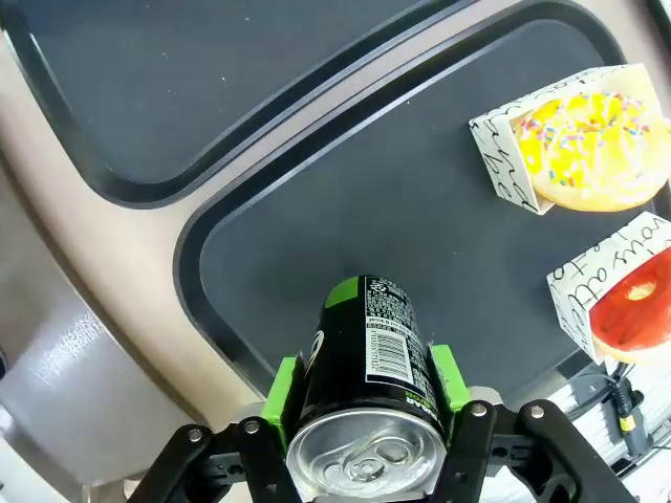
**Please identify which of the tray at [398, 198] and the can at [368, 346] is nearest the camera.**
can

